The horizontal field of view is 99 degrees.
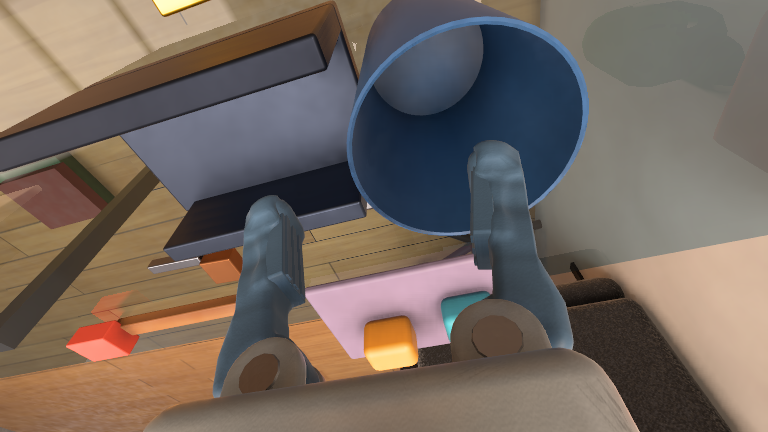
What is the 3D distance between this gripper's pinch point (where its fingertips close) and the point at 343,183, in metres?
0.113

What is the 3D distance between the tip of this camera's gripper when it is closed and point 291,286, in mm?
47

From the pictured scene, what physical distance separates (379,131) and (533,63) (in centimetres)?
8.6

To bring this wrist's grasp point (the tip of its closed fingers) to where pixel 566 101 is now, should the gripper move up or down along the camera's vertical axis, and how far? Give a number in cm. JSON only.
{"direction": "up", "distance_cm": 3.6}

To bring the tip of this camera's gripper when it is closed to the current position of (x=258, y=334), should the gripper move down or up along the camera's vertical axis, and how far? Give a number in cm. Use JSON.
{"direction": "down", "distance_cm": 3.8}

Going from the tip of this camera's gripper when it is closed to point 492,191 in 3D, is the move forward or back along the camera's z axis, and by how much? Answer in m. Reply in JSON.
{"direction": "back", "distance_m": 0.029}

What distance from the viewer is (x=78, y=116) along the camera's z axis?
0.149 m

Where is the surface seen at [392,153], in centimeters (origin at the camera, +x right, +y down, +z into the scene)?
(0.5, -3.6, 18.9)

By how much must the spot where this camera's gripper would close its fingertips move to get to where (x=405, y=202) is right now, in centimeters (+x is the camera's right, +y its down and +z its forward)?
(1.2, 0.2, 3.9)

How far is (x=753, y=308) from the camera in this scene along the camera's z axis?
43.8cm

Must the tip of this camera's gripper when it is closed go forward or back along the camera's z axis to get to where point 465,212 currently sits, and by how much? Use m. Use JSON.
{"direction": "forward", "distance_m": 0.040}

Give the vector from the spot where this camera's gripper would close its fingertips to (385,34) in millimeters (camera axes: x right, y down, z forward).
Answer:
(2, -67, 12)

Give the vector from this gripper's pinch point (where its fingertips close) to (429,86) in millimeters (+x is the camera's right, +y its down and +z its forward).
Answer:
(34, -82, 106)

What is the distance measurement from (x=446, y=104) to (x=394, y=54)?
0.475 ft

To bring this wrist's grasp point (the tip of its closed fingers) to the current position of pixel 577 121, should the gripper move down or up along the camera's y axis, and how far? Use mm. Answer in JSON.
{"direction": "up", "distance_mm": 27}

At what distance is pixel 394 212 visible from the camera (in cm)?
15.1

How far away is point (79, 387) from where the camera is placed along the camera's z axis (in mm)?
2237

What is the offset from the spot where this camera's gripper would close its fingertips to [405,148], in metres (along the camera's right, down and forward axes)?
(0.015, -0.033, 0.080)

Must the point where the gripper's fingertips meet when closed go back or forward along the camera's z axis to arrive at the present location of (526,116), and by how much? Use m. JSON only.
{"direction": "forward", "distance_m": 0.039}

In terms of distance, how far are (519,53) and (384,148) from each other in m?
0.081
